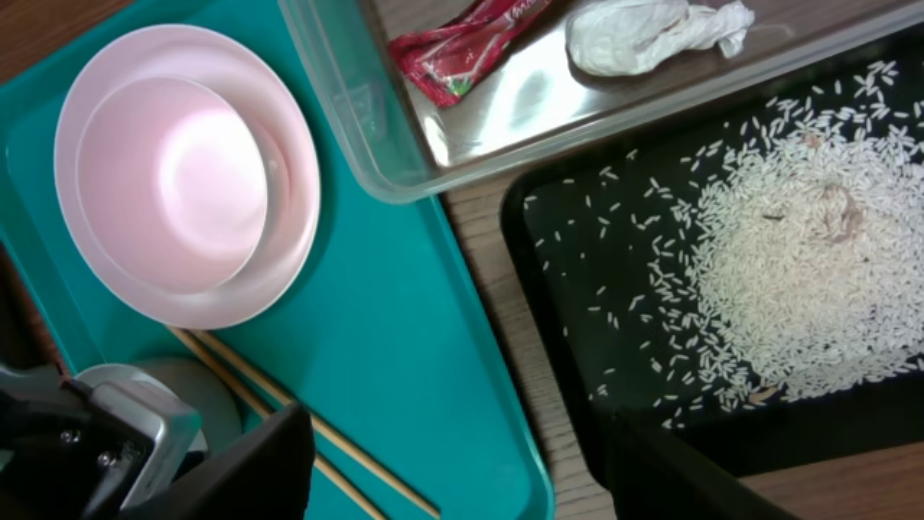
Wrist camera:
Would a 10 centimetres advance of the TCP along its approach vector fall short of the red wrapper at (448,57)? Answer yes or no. yes
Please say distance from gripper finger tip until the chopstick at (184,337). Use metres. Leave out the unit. 0.300
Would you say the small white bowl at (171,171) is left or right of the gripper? left
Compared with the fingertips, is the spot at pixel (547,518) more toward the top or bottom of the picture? bottom
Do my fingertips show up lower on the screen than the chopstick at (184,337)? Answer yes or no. yes
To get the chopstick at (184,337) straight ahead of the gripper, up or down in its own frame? down
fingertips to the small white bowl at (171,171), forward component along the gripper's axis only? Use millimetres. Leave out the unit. 228
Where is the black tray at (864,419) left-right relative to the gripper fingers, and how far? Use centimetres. right 21.5
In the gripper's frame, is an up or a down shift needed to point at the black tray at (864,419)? down
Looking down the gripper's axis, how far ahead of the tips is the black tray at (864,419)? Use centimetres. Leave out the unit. 11.9
